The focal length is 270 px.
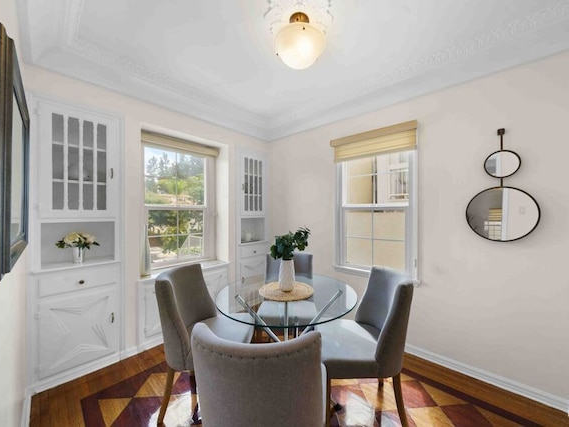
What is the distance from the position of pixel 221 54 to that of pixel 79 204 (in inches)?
66.1

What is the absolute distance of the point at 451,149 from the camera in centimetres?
220

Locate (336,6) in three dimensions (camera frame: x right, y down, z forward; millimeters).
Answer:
(321, -1265, 1623)

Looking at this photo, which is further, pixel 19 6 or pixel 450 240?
pixel 450 240

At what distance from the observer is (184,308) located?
206 cm

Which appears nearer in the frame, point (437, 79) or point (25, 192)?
point (25, 192)

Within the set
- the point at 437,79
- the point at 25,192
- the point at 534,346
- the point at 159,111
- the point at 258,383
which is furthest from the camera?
the point at 159,111

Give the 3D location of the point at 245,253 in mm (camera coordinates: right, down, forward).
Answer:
(-503, 524, 3555)

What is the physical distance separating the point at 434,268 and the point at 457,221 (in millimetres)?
461

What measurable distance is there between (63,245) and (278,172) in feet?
7.86

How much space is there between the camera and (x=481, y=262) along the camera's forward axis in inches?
81.3

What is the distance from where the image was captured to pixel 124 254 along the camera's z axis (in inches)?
98.0

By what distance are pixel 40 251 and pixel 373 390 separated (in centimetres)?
274

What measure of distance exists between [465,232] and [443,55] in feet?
4.71

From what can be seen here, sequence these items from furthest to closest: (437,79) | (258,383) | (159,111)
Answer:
(159,111)
(437,79)
(258,383)

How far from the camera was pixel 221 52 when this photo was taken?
214 centimetres

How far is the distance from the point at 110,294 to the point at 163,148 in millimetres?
1562

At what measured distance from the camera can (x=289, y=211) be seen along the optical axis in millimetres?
3577

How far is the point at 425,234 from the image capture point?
2.37 metres

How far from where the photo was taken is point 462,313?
2.16 metres

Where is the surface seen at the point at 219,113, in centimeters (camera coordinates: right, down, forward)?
(-75, -117, 317)

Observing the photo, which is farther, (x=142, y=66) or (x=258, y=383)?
(x=142, y=66)

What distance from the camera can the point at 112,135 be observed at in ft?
7.99
